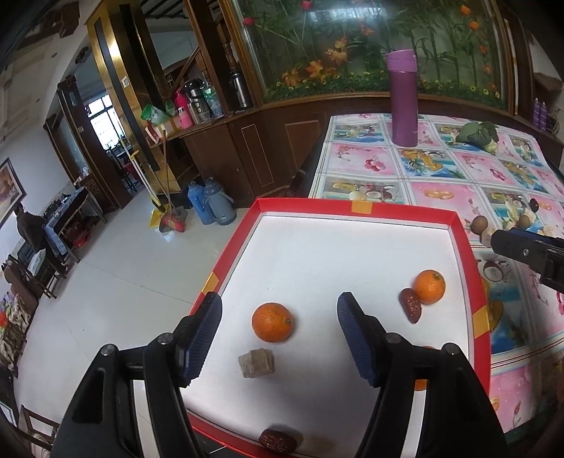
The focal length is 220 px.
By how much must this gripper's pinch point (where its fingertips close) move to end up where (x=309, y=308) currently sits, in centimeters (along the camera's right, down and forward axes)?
(2.7, 2.9, 6.1)

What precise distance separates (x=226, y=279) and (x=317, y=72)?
1349mm

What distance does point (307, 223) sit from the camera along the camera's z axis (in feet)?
0.893

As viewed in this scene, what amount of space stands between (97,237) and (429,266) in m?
3.616

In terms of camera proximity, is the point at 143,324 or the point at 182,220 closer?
the point at 143,324

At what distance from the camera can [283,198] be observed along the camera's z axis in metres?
0.274

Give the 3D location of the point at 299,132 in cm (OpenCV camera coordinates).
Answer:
(13.1, -70.0, 132.0)

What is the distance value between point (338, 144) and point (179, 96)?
168.4 centimetres

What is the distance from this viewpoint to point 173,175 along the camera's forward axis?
5.867 ft

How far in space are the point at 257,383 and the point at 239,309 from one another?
7.7 centimetres

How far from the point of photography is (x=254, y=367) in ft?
0.477

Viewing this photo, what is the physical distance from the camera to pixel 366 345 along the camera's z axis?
7.3 cm

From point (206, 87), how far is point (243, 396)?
5.869 feet

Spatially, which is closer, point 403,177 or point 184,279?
point 403,177

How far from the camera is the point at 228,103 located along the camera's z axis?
128.9 cm

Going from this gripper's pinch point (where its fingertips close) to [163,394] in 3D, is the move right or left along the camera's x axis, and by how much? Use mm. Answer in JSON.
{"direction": "left", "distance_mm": 34}

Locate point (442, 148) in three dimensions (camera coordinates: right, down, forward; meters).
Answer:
(0.377, -0.210, 0.367)

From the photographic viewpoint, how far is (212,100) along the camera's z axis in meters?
1.330

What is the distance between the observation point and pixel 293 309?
0.194 metres

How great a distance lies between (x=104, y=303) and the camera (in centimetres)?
139.8

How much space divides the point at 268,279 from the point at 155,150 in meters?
1.961

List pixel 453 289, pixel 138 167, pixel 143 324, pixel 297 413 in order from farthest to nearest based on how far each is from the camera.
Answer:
pixel 138 167 > pixel 143 324 > pixel 453 289 > pixel 297 413

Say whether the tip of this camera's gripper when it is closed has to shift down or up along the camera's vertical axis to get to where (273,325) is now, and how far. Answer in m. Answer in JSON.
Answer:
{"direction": "down", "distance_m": 0.031}

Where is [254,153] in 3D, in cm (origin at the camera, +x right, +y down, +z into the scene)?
(-17.7, -60.1, 144.8)

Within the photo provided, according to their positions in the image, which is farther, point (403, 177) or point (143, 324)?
point (143, 324)

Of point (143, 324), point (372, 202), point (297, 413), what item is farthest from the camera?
point (143, 324)

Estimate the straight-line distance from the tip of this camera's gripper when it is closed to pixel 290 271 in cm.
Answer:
9.6
